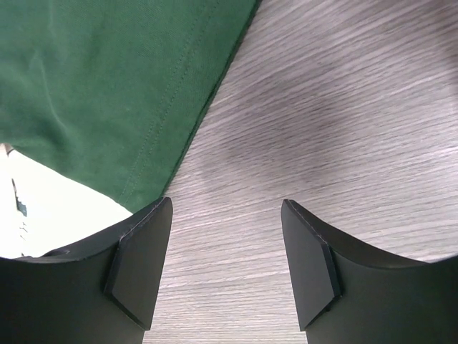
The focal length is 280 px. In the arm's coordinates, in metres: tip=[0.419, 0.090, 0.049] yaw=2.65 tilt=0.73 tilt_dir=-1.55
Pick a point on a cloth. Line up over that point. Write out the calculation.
Cloth: pixel (110, 82)
Going straight down, the gripper lands at: (245, 188)
Gap right in the picture ~ -0.101 m
Gap up in the picture ~ 0.066 m
Picture right, in the arm's axes = (cos(yaw), sin(yaw)) = (cos(2.65), sin(2.65)) = (-0.882, 0.472)
Picture up, in the arm's axes = (-sin(yaw), cos(yaw)) = (-0.472, -0.882)
Move = gap right * picture right + gap up * picture up = -0.101 * (-0.882, 0.472) + 0.066 * (-0.472, -0.882) = (0.058, -0.106) m
New position = tip + move = (0.419, 0.090) + (0.058, -0.106) = (0.477, -0.016) m
Length of the move = sqrt(0.058**2 + (-0.106)**2) = 0.121 m
Already lined up (within 0.02 m)? 0.121 >= 0.02, so no
